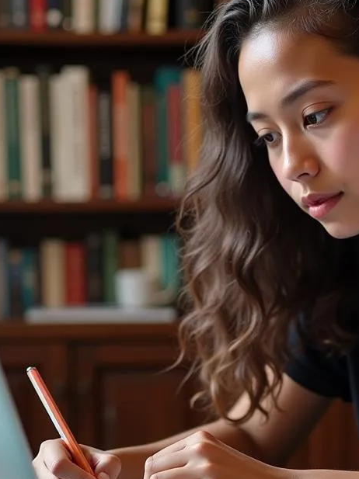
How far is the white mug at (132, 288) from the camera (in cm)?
260.7
